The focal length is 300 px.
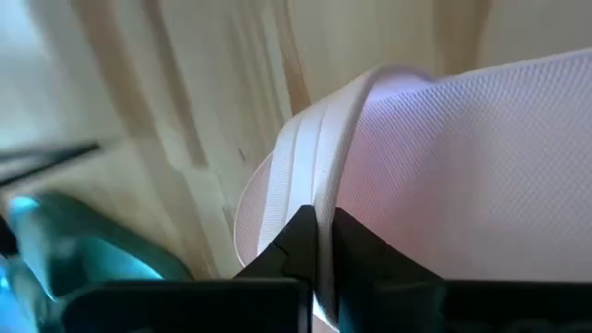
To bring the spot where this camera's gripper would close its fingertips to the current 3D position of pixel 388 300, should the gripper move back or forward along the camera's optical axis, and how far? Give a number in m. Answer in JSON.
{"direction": "back", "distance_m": 0.059}

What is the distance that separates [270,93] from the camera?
0.717ft

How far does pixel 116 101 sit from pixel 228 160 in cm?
12.1

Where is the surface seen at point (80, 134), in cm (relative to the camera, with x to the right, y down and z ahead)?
(-22.4, -3.6, 30.6)

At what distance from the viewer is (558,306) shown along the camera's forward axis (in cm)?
3.6

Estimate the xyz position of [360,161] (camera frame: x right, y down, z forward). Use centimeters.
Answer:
(2.9, -0.4, 13.9)

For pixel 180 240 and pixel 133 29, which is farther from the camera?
pixel 180 240

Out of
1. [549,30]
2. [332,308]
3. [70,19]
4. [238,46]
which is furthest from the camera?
[70,19]

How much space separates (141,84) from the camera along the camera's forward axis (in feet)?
0.831

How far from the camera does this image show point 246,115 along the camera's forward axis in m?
0.232

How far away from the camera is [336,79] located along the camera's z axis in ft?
0.651

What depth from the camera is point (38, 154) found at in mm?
346

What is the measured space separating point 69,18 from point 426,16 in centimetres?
27.9

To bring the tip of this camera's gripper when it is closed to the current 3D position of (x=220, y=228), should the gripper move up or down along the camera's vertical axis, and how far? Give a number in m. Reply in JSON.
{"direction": "down", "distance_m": 0.039}

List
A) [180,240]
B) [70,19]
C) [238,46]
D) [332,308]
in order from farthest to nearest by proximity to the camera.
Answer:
1. [180,240]
2. [70,19]
3. [238,46]
4. [332,308]

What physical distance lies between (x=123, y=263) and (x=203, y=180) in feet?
0.521

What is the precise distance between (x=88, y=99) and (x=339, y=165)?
290 mm

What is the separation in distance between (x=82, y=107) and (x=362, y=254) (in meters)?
0.324

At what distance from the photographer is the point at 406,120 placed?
13.3 centimetres

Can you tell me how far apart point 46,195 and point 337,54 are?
38.1 centimetres

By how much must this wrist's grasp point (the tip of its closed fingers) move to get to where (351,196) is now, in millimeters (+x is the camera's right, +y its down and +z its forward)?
(15, -6, 31)

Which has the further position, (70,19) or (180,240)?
(180,240)

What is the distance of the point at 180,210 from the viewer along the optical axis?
30.5cm

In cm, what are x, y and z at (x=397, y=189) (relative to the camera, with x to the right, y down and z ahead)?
(4.6, 0.9, 13.9)

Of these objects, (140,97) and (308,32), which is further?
(140,97)

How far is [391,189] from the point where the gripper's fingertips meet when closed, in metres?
0.045

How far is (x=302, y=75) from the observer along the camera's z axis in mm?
205
